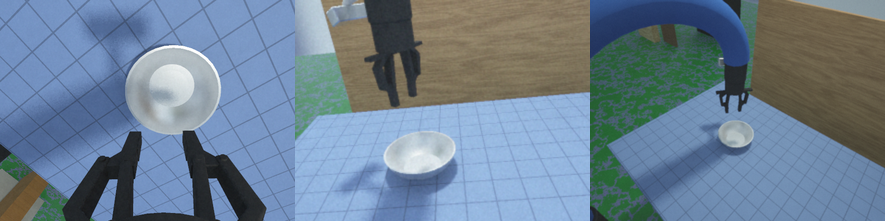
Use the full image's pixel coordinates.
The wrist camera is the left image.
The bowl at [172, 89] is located 138 millimeters from the end effector's fingertips.
